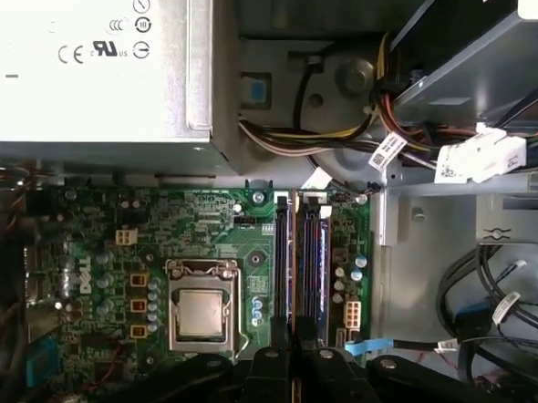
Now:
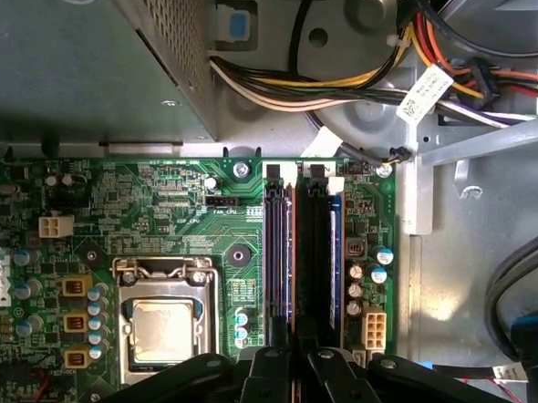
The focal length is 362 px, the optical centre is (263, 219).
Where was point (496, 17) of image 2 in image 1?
[431, 106]
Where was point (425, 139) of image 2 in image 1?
[392, 176]
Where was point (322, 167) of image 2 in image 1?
[316, 198]
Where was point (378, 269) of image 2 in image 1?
[356, 270]
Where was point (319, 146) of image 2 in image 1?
[315, 181]
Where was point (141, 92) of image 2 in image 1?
[206, 164]
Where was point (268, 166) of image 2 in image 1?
[278, 197]
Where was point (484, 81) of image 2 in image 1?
[431, 140]
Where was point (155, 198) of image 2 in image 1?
[196, 216]
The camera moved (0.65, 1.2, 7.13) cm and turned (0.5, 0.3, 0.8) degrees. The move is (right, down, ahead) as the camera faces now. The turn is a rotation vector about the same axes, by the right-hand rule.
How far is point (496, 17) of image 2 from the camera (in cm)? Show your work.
Match in image 1: (431, 106)
Lens distortion: small
Without the rotation = (431, 106) rotated by (-0.5, -0.3, -0.8) degrees = (427, 107)
Parallax in y = 107 - 17 = 90 px
Pixels from centre = 107 - 219 = -112 px
Depth = (focal length * move down - pixels from centre * move ahead) / parallax = (362 * 1.2 - (-112) * 7.13) / 90 = (434.4 - (-798.56)) / 90 = 1232.96 / 90 = 13.7 cm
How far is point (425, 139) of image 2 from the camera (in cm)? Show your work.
Match in image 1: (392, 176)
Lens distortion: small
Without the rotation = (392, 176) rotated by (-0.5, -0.3, -0.8) degrees = (389, 177)
Parallax in y = 177 - 139 = 38 px
Pixels from centre = 177 - 219 = -42 px
Depth = (focal length * move down - pixels from centre * move ahead) / parallax = (362 * 1.2 - (-42) * 7.13) / 38 = (434.4 - (-299.46)) / 38 = 733.86 / 38 = 19.3 cm
